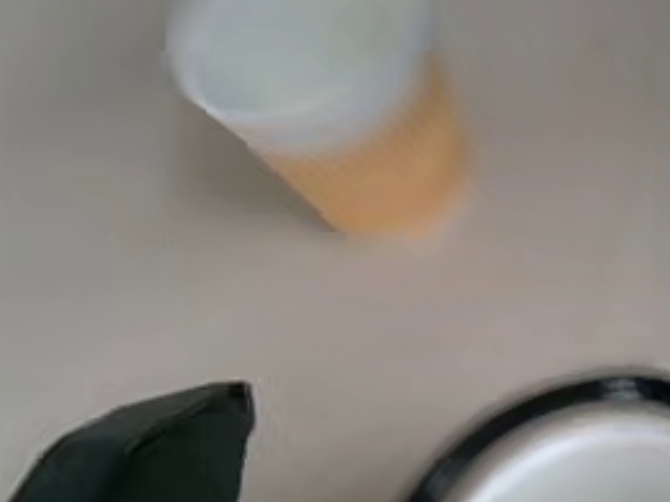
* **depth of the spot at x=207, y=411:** 9.2 centimeters
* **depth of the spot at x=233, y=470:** 9.9 centimeters
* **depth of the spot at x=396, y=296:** 33.2 centimeters
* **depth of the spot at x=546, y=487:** 18.5 centimeters
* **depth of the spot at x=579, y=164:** 33.0 centimeters
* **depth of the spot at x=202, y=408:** 9.2 centimeters
